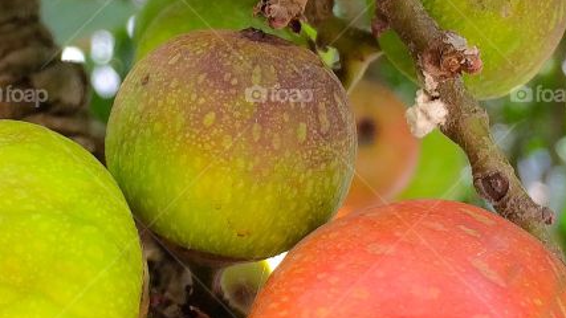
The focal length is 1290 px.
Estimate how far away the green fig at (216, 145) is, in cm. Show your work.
Edge pixels: (105, 145), (356, 145)
True size: about 2.9 cm
Size in pixels = 356 - 105 = 251 px
Depth = focal length * true size / size in pixels = 1290 * 2.9 / 251 = 14.9 cm
